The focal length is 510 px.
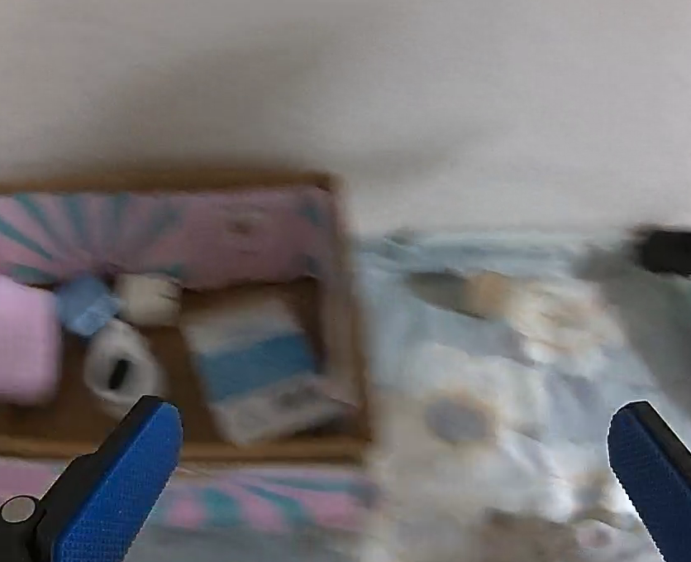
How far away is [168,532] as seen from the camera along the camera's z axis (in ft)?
0.740

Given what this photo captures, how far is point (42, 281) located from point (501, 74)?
1.096ft

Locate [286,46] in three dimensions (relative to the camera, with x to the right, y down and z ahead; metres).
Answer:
(-0.038, -0.139, 0.282)

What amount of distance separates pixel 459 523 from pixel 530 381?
0.108m

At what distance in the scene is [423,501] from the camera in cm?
25.2

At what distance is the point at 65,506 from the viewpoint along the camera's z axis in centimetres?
7.1

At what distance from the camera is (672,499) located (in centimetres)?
7.4

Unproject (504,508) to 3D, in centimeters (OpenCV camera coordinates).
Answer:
(8.6, 12.6, 25.2)

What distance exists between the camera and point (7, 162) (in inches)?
13.95

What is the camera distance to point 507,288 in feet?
1.174

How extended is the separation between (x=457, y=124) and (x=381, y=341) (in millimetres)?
145

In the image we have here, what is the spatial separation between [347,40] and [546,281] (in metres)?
0.227

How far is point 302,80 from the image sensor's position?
0.297 m

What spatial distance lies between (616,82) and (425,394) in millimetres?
224

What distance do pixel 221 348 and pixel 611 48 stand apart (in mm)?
293

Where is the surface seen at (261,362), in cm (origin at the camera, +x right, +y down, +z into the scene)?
(-5.0, 4.8, 29.4)

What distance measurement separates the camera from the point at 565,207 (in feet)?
1.114

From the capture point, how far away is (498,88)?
11.14 inches
